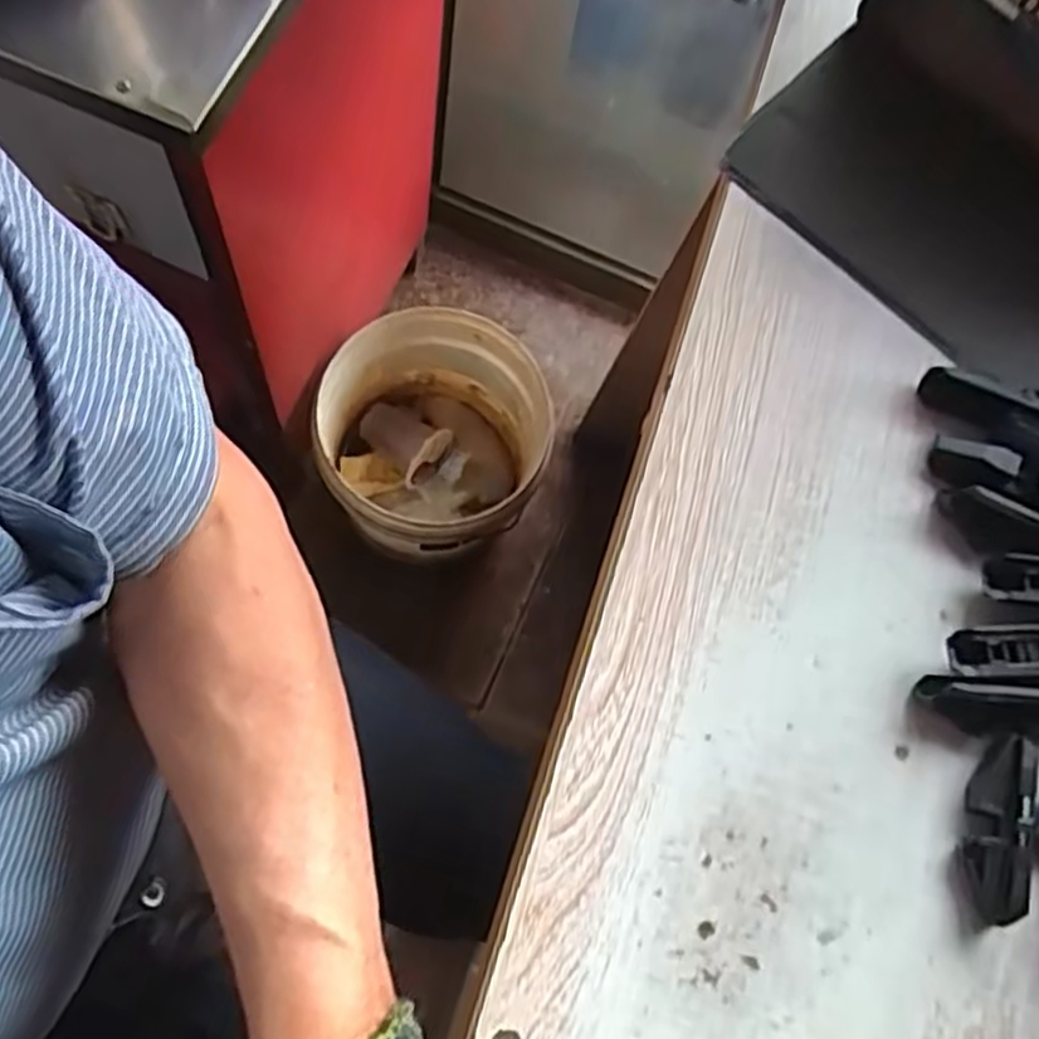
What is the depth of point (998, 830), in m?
0.35
